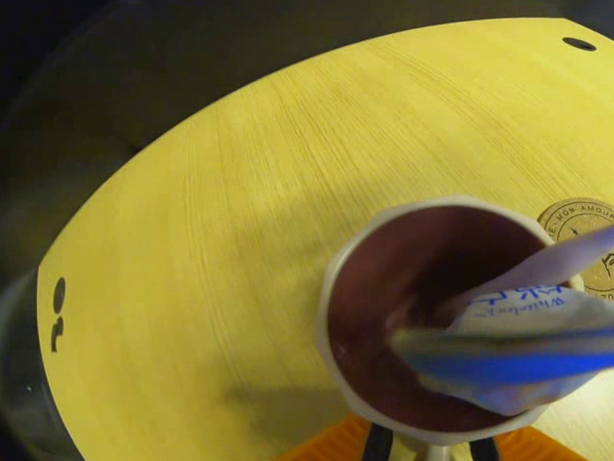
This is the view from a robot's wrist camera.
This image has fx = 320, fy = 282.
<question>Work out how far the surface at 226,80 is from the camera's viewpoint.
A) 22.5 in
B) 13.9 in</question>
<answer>B) 13.9 in</answer>
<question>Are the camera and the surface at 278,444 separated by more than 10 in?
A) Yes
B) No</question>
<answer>B) No</answer>
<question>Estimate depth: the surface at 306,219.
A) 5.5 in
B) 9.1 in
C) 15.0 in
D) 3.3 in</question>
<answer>B) 9.1 in</answer>
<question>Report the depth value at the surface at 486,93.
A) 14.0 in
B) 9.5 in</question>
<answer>B) 9.5 in</answer>
